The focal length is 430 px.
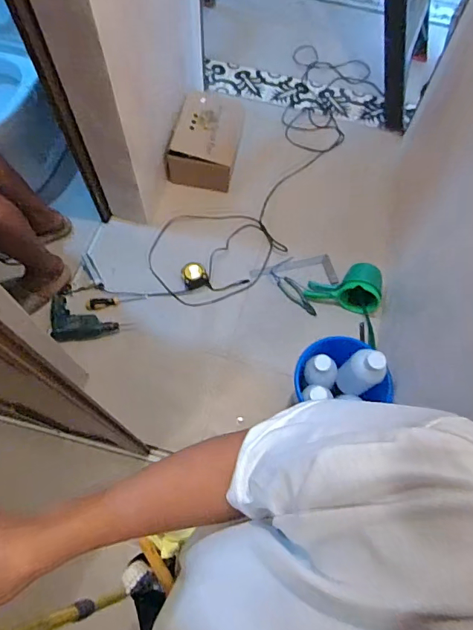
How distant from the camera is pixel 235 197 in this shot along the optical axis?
1.666 metres

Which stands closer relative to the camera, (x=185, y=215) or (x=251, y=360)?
(x=251, y=360)

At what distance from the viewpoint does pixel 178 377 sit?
4.783ft

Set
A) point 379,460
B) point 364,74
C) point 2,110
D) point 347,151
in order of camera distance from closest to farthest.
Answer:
1. point 379,460
2. point 2,110
3. point 347,151
4. point 364,74

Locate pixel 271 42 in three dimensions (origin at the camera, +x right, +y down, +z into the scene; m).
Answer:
(0.167, -1.322, 2.100)

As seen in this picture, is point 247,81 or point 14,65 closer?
point 14,65

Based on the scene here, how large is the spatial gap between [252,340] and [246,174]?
0.665 metres

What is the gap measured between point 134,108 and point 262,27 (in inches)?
49.40

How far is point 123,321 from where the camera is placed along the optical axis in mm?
1471

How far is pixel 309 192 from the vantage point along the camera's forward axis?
171.3 centimetres

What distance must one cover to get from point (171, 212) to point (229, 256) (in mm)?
291

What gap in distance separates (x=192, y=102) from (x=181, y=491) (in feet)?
5.250

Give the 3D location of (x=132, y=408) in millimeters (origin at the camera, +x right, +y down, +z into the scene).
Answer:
(-342, 308, 1414)

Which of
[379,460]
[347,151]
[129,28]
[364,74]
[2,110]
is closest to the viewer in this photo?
[379,460]

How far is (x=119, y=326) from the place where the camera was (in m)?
1.439

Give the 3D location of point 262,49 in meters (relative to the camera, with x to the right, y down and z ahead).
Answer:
(0.123, -1.281, 2.085)

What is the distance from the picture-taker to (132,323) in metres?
1.467

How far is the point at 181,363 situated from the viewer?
1.466 metres

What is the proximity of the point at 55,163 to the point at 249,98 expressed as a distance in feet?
2.993

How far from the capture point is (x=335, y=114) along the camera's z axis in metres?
1.921

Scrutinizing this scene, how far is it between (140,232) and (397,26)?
3.999 ft

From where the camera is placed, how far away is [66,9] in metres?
0.979

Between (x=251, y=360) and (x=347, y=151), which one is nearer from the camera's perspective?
(x=251, y=360)
